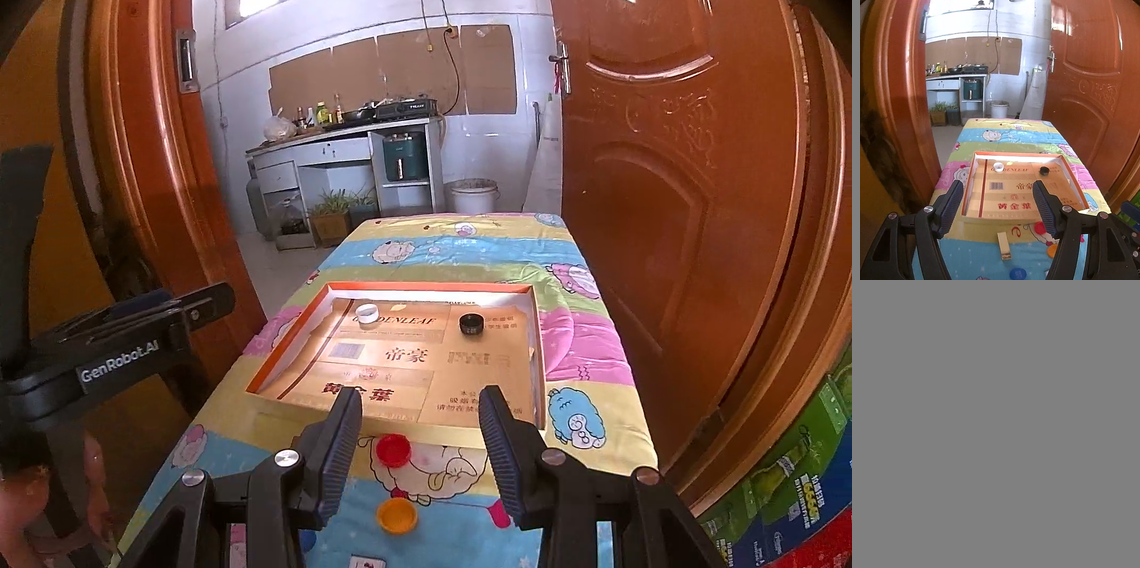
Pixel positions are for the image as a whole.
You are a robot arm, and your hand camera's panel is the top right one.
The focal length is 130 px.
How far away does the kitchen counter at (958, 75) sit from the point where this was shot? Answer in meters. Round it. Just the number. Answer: 1.49
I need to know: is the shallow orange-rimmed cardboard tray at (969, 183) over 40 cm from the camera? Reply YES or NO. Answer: NO
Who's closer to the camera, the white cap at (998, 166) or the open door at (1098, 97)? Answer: white cap
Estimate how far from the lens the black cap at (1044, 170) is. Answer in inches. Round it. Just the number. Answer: 15
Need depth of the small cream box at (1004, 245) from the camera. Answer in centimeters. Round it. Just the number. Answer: 19
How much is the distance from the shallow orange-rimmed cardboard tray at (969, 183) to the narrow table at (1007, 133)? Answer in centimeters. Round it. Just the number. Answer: 34
